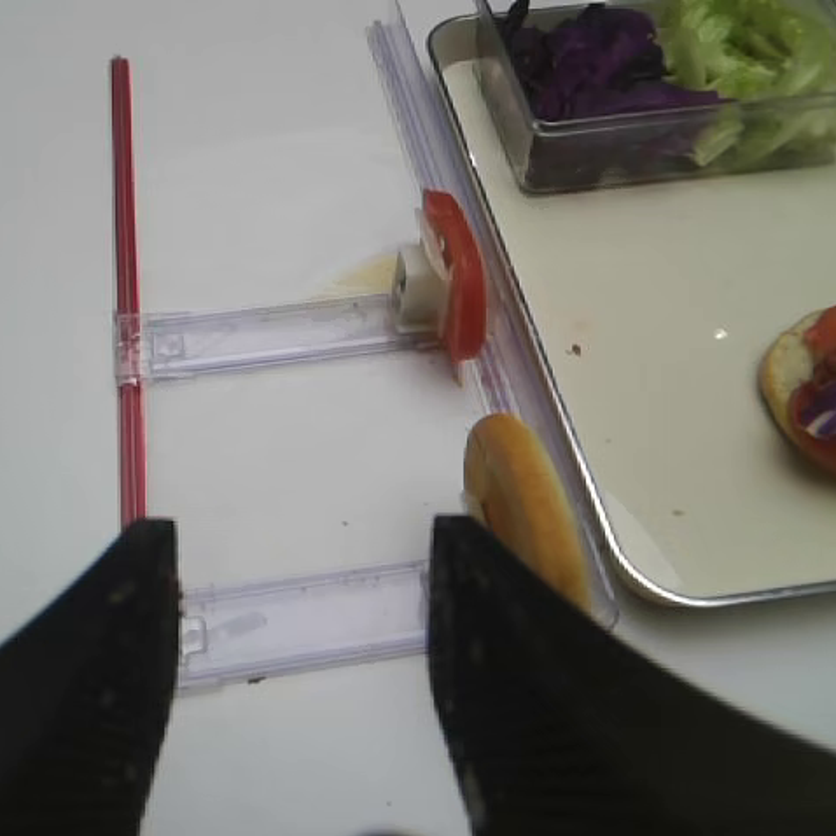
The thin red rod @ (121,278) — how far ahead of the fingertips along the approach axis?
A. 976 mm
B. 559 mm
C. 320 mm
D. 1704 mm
C. 320 mm
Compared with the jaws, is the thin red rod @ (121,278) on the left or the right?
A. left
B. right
A. left
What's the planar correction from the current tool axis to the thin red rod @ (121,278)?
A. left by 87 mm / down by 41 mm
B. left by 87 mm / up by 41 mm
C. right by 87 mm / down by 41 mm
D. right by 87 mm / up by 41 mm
A. left by 87 mm / down by 41 mm
